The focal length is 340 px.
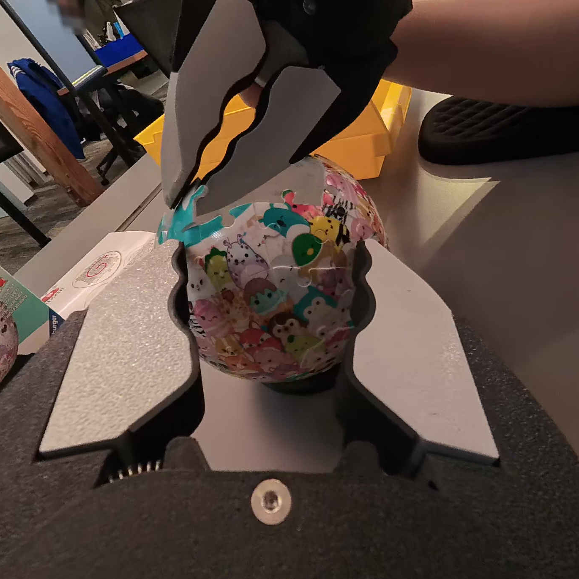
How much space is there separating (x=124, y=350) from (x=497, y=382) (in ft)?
0.27

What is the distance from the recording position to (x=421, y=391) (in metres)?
0.07

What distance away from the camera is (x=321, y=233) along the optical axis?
5.42 inches

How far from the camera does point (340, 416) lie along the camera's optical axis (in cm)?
8.0

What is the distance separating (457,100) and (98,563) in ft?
1.47

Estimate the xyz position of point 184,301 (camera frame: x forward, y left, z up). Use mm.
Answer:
(102, 32, -3)

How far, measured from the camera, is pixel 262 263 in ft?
0.44

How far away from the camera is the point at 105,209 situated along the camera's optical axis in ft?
1.82

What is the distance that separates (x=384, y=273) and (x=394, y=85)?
346mm

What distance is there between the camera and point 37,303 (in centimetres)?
30.3

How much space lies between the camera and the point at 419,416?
69 mm

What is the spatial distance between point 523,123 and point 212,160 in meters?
0.30

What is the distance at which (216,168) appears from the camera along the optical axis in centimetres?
14.9

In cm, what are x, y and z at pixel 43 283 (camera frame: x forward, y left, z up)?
(44.3, 33.0, 1.0)

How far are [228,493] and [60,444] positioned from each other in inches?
1.27

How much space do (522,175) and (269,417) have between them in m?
0.27

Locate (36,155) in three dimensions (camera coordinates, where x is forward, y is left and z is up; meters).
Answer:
(2.513, 1.986, 1.058)

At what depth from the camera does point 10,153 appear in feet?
2.45
